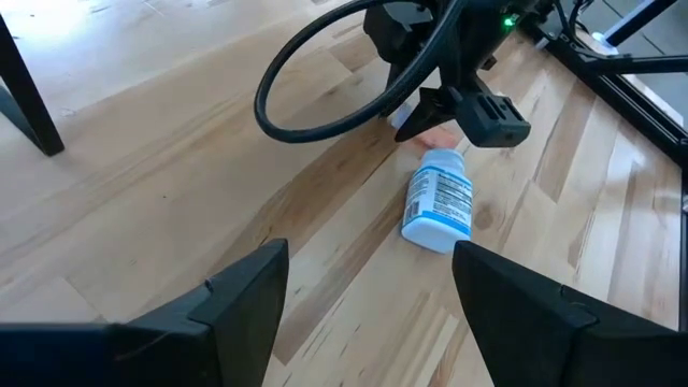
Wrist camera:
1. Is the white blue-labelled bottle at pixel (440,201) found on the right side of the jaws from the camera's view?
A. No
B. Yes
B.
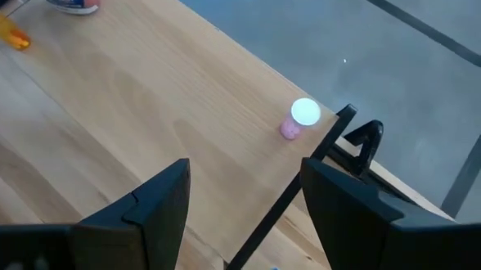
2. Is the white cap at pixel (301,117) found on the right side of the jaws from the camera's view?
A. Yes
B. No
A.
